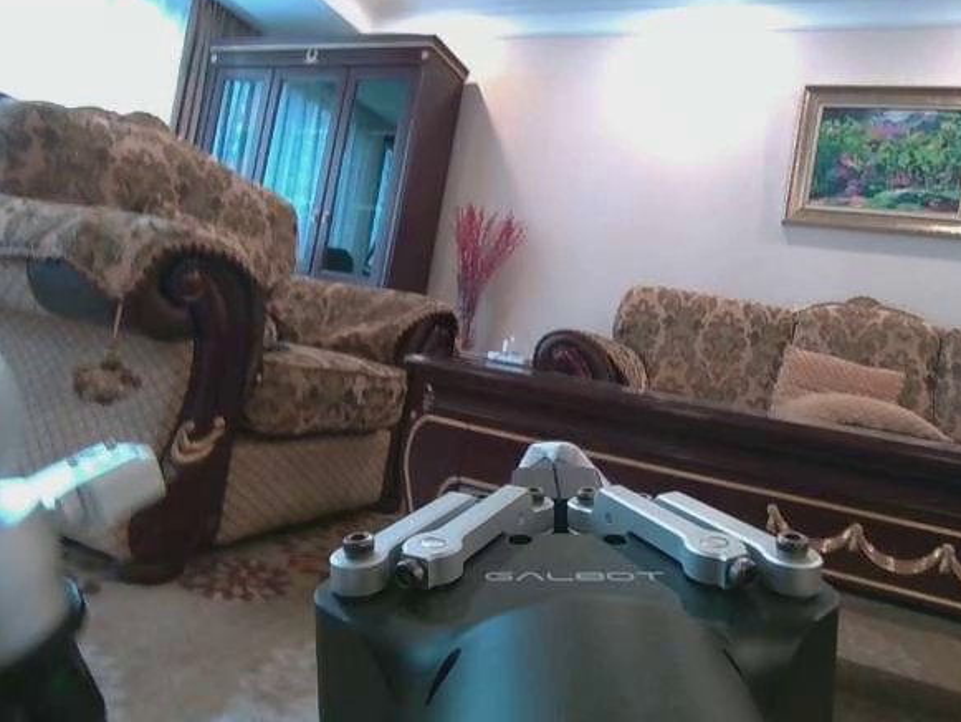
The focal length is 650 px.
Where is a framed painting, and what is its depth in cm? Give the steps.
Location: (897, 159)
Endpoints: (887, 231), (900, 88)
Size in pixels = √((900 - 887)² + (231 - 88)²) = 144 px
Physical size ≈ 64.9 cm
Depth = focal length × physical size / size in pixels = 650 × 64.9 / 144 = 293.0 cm
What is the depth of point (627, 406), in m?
0.998
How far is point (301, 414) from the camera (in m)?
1.440
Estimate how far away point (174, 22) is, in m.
3.682
